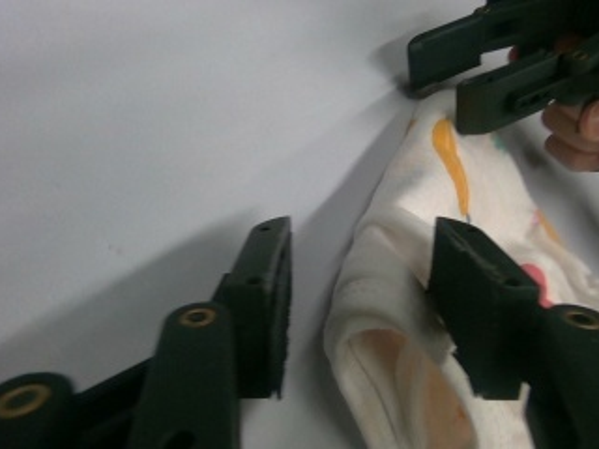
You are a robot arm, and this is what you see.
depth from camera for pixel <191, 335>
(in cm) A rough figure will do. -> Depth: 6 centimeters.
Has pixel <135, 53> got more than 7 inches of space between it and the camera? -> no
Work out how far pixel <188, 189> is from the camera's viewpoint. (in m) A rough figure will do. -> 0.11 meters from the camera.
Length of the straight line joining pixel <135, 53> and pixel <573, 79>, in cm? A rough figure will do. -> Roughly 15 centimeters in a straight line.
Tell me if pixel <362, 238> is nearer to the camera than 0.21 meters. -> yes
